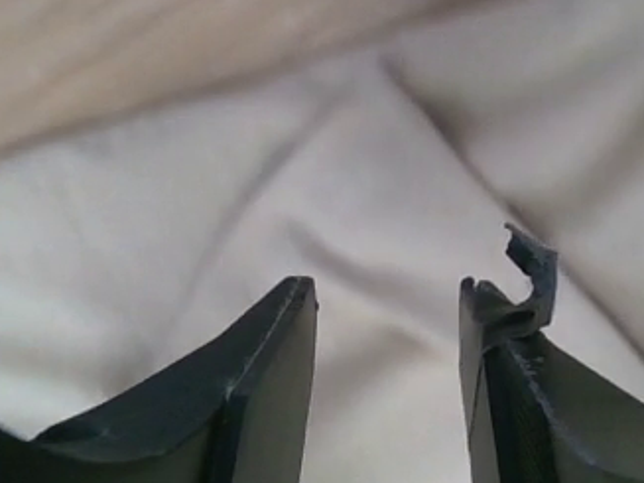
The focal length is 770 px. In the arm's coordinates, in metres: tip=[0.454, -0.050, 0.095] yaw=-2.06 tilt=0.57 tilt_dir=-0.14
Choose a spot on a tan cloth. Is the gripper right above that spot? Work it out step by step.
Tan cloth: at (585, 107)
Spot straight below the gripper: (443, 183)
Gap right in the image ~ 0.037 m
Gap up in the image ~ 0.024 m
Image right, in the arm's axes = (cos(yaw), sin(yaw)) = (cos(-2.06), sin(-2.06)) = (-0.470, -0.883)
Image up, in the arm's axes = (-sin(yaw), cos(yaw)) = (0.883, -0.470)
Move = gap right * image right + gap up * image up = 0.037 * (-0.470, -0.883) + 0.024 * (0.883, -0.470) = (0.004, -0.044) m
New position = tip + move = (0.454, -0.050) + (0.004, -0.044) = (0.458, -0.094) m
Length of the move = sqrt(0.004**2 + (-0.044)**2) = 0.044 m
Lined up (within 0.02 m)? 0.044 >= 0.02, so no
